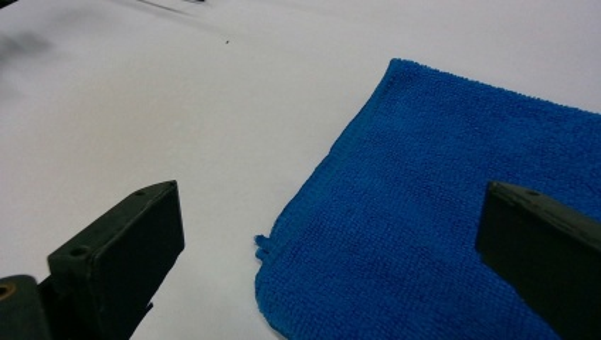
### Depth-wise, the surface at column 226, row 14 or the blue cloth @ column 441, row 213: which comes first?
the blue cloth @ column 441, row 213

### am i right that the surface at column 560, row 33 is further from camera than the surface at column 179, row 306
yes

### From where the camera sits, does the surface at column 359, row 85 lie nearer than the surface at column 526, row 284?
no

